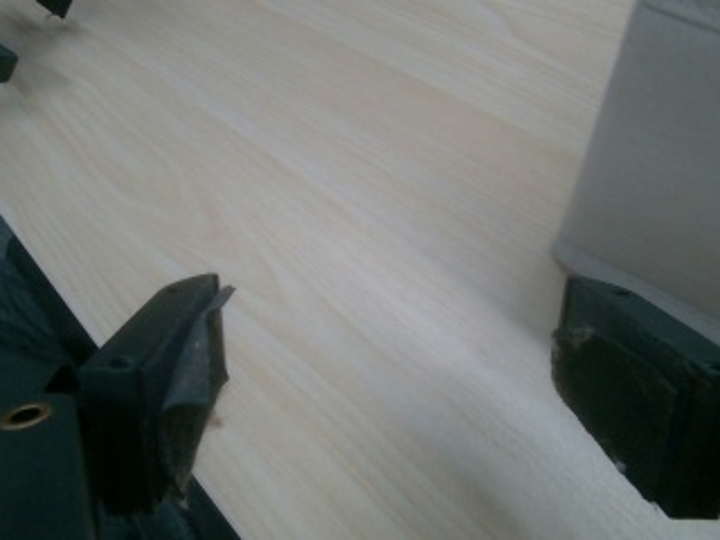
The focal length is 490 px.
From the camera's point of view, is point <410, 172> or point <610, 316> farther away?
point <410, 172>

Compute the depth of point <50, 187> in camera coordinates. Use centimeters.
approx. 24.3 cm

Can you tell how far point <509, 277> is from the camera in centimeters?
approx. 18.3 cm

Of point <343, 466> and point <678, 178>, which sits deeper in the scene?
point <343, 466>

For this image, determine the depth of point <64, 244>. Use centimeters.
approx. 22.2 cm

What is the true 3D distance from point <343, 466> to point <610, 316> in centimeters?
approx. 10.3 cm

